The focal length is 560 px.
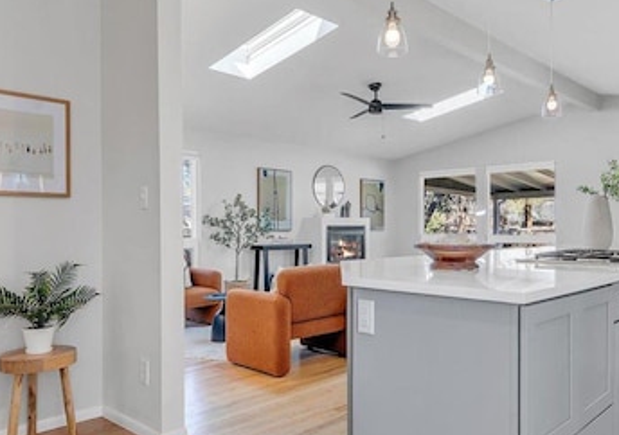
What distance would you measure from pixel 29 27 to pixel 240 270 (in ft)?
15.7

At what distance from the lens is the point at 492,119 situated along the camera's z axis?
7.99 m

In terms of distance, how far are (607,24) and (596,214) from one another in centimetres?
200

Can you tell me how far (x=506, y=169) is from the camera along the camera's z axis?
826 centimetres

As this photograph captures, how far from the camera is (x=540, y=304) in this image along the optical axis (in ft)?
4.83

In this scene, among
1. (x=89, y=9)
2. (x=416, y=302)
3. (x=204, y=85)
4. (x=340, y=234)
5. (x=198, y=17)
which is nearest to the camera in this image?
(x=416, y=302)

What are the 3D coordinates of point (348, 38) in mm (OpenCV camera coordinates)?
(355, -1548, 4948)

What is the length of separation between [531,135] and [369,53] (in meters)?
3.83

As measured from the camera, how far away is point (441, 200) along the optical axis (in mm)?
9282

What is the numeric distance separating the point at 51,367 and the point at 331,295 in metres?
2.01

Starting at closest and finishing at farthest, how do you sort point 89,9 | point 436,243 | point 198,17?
point 436,243
point 89,9
point 198,17

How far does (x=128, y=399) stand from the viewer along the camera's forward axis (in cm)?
296

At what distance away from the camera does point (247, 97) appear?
626cm

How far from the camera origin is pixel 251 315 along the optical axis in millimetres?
4026

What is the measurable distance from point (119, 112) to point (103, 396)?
1.55 metres

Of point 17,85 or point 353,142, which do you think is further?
point 353,142

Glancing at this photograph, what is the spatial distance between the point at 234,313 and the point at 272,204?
3801 millimetres

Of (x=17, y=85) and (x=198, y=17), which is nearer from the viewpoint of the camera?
(x=17, y=85)

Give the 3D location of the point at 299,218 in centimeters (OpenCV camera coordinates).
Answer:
(-12, 3, 828)

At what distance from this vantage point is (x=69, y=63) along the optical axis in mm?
3148

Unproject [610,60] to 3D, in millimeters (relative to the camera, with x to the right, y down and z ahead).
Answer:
(2877, -1498, 5145)

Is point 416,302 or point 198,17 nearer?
point 416,302

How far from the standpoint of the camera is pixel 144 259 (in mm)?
2836
